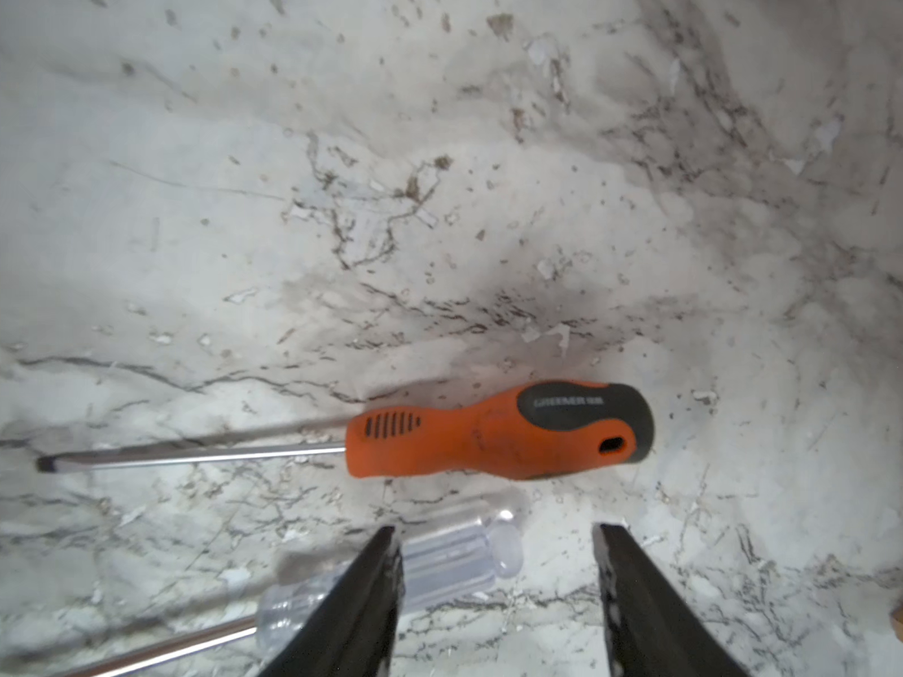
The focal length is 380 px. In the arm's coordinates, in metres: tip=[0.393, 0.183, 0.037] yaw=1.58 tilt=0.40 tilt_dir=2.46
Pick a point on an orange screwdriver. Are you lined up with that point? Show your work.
Orange screwdriver: pixel (475, 430)
Where the gripper would land: (470, 494)
Offset right in the image ≈ -0.003 m
Offset up in the image ≈ 0.027 m
Image right, in the arm's axes = (cos(yaw), sin(yaw)) = (cos(1.58), sin(1.58)) = (-0.009, 1.000)
Image up, in the arm's axes = (-sin(yaw), cos(yaw)) = (-1.000, -0.009)
Move = offset right · image right + offset up · image up = -0.003 · (-0.009, 1.000) + 0.027 · (-1.000, -0.009) = (-0.027, -0.003) m
New position = tip + move = (0.393, 0.183) + (-0.027, -0.003) = (0.366, 0.180) m
Distance to move = √((-0.027)² + (-0.003)²) = 0.027 m
Lined up (within 0.02 m)? 0.027 ≥ 0.02, so no
